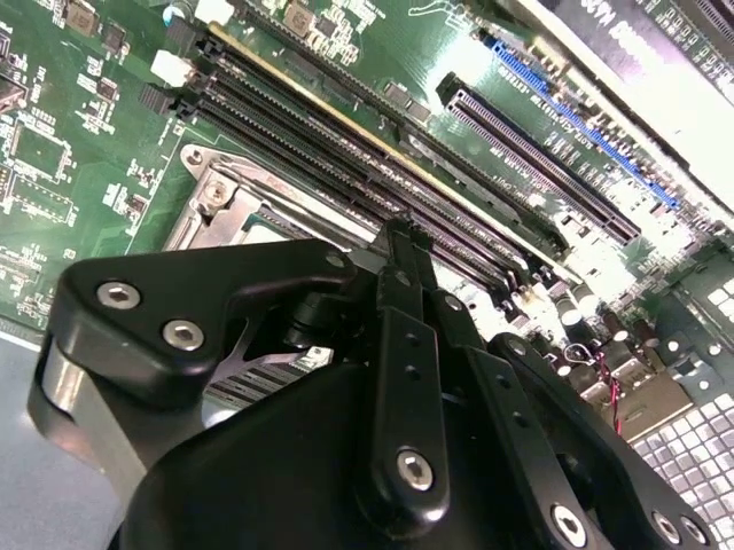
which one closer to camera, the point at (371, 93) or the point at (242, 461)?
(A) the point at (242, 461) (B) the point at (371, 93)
A
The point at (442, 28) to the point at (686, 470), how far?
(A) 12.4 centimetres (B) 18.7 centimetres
B
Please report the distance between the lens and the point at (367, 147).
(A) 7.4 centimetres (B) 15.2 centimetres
B
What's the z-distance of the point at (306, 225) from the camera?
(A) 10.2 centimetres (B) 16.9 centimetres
B
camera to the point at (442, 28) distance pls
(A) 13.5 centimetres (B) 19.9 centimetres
A
